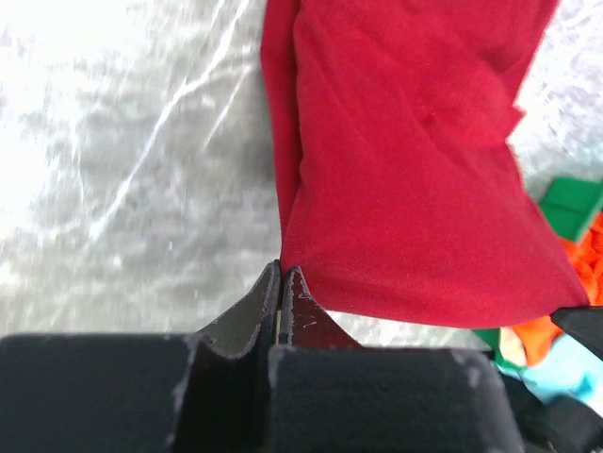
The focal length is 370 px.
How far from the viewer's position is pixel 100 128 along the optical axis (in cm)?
20.9

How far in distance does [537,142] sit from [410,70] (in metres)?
0.23

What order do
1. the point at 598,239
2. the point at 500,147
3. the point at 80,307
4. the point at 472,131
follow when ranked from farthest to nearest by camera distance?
the point at 598,239 > the point at 500,147 > the point at 472,131 > the point at 80,307

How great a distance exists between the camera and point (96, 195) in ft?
0.72

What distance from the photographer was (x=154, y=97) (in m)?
0.22

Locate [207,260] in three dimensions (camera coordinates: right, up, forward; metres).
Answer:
(-0.068, -0.023, 0.271)

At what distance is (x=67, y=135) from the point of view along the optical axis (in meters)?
0.20

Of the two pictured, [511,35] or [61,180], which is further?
[511,35]

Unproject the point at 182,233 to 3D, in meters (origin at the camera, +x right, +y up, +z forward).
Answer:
(-0.081, -0.003, 0.254)

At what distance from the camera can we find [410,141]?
0.856 ft

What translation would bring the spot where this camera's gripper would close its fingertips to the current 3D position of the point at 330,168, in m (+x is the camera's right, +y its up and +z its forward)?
(0.024, 0.055, 0.079)

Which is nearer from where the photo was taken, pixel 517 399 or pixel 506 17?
pixel 506 17

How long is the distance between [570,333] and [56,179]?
0.37 m

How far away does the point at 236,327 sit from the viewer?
84 mm

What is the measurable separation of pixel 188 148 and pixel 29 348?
0.711 feet

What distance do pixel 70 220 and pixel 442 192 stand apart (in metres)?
0.25

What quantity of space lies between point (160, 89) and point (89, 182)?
0.228 ft

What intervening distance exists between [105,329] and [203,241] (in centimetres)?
9.0

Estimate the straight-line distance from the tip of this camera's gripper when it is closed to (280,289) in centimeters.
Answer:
3.2

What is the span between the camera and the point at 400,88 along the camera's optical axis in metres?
0.26

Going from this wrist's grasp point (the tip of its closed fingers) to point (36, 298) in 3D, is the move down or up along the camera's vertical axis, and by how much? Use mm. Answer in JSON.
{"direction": "down", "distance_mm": 26}

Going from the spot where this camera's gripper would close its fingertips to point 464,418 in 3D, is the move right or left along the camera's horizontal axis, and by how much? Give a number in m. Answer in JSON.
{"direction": "right", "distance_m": 0.019}

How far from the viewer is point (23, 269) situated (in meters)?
0.22

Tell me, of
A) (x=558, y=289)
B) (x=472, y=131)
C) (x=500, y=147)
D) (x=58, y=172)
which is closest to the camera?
(x=58, y=172)

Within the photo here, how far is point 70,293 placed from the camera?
0.23 meters

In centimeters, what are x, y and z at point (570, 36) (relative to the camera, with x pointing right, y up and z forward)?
(26.9, 19.1, 36.3)

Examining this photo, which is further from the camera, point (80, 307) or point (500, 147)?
point (500, 147)
